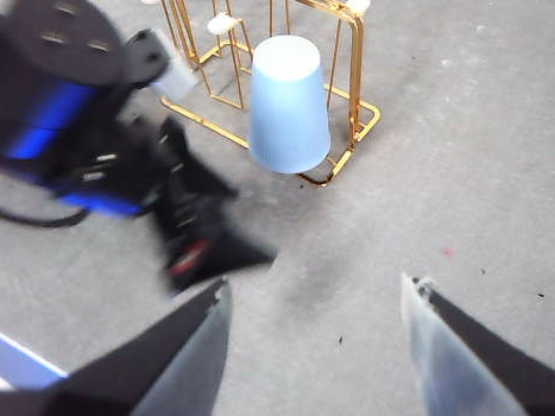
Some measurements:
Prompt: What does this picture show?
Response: It shows a black and blue robot arm near a gold wire rack that holds an upside-down light blue cup.

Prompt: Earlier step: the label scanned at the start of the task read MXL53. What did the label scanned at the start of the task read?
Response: The label read MXL53.

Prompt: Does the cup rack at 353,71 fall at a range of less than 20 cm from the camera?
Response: no

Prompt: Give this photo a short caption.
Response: A blue cup on a gold wire rack beside a robot arm.

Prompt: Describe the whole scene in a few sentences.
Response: A light blue cup sits upside down on a gold wire rack with white tips, which stands on a grey surface. A blurry black robot arm with blue parts reaches in from the left. Two gripper fingers show at the bottom of the view.

